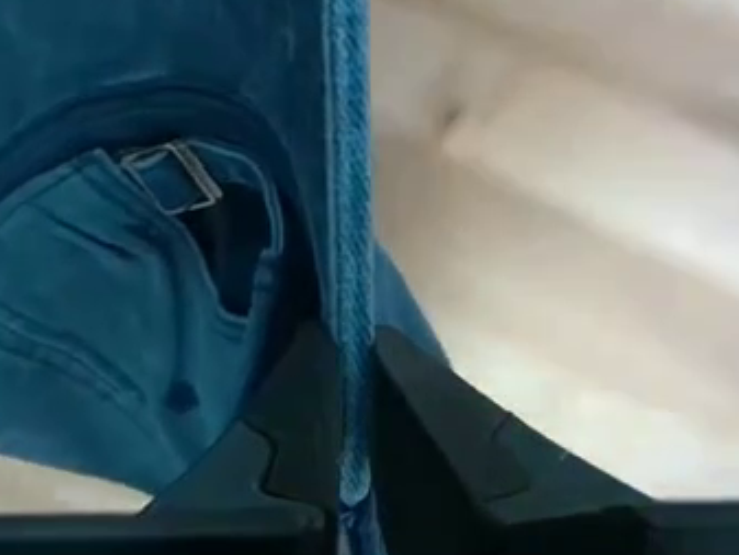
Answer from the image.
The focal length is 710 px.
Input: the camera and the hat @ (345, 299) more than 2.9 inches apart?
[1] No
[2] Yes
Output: 2
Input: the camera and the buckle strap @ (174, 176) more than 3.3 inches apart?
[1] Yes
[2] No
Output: 1
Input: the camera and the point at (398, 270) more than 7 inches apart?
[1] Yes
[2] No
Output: 1
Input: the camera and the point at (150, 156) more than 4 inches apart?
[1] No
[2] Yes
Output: 2
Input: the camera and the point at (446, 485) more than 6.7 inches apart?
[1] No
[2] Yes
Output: 1
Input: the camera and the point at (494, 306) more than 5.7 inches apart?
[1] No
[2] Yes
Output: 2
